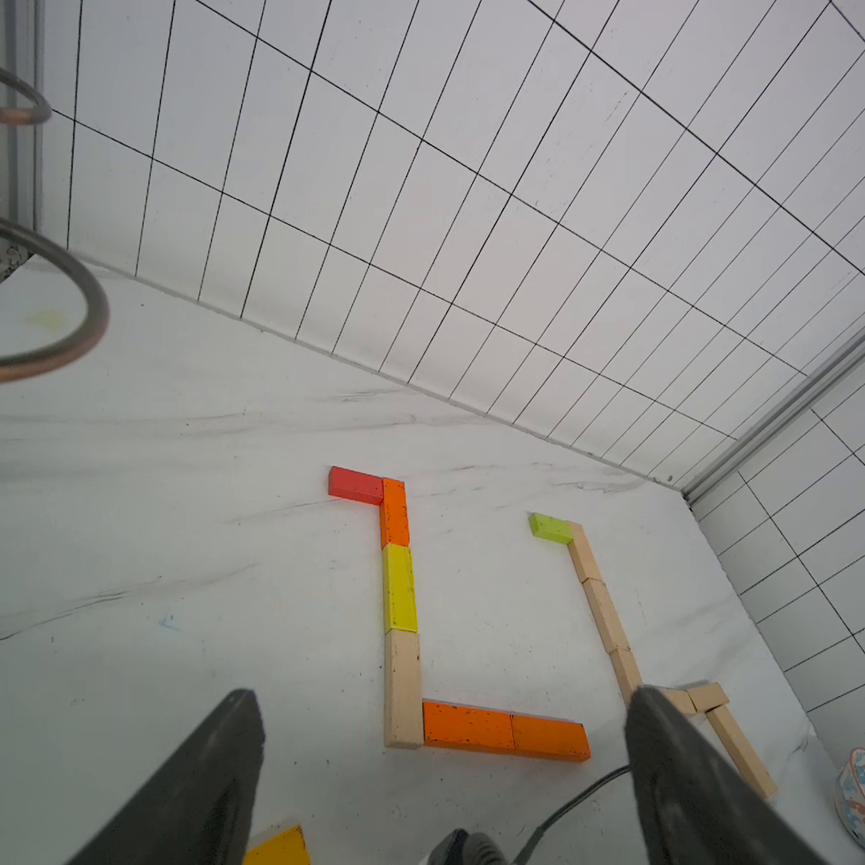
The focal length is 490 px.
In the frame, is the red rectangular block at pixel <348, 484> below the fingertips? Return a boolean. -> False.
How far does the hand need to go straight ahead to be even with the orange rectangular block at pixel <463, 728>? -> 0.206 m.
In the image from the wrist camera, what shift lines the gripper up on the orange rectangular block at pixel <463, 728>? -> 0.027 m right and 0.315 m down.
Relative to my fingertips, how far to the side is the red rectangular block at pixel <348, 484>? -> 0.092 m left.
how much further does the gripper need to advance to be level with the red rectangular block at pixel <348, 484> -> 0.391 m.
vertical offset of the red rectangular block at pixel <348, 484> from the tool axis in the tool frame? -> 0.200 m down.
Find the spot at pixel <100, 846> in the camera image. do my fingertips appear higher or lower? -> Higher.
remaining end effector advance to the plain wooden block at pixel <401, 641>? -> 0.254 m.
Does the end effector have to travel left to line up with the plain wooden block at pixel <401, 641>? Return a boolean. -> True
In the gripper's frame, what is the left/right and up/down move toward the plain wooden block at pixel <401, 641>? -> 0.028 m left and 0.270 m down.
